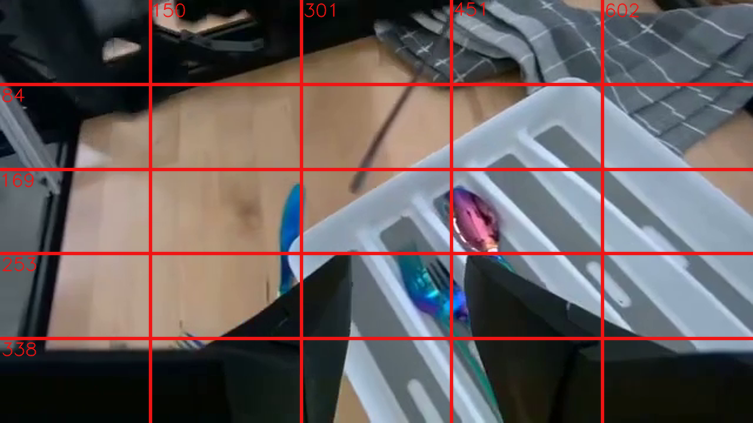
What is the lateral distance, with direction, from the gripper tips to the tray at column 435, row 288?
38mm to the right, roughly.
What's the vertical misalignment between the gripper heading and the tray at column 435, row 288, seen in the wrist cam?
Approximately 114mm down.
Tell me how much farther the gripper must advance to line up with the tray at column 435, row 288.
Roughly 176mm ahead of the tips.
